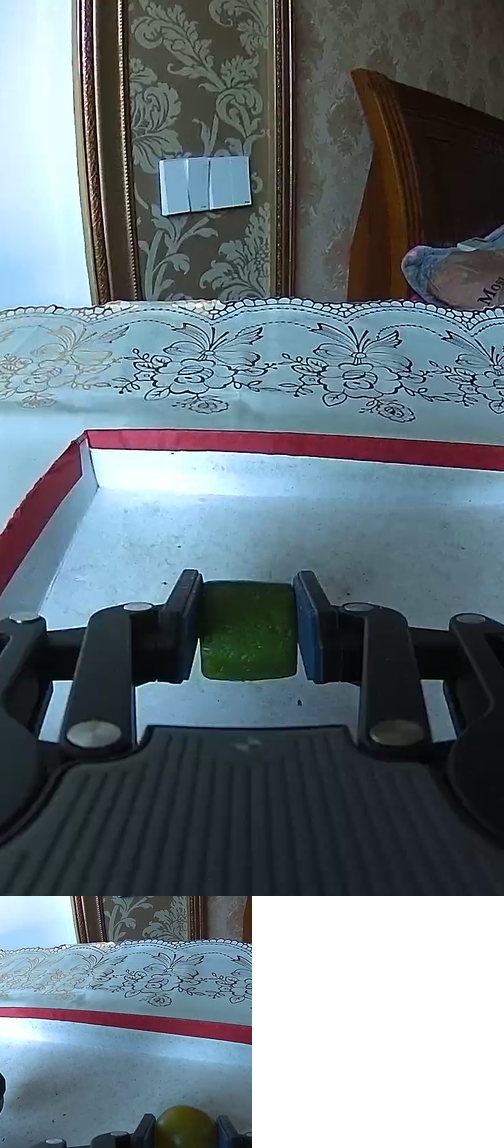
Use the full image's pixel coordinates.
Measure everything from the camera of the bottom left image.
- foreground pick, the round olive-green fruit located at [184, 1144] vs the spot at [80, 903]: The round olive-green fruit located at [184, 1144]
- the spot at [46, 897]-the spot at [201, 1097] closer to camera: The spot at [201, 1097]
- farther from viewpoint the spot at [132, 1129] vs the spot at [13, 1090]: The spot at [13, 1090]
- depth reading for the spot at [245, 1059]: 20.8 cm
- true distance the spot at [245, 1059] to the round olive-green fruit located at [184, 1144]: 11.6 cm
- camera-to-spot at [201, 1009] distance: 29.6 cm
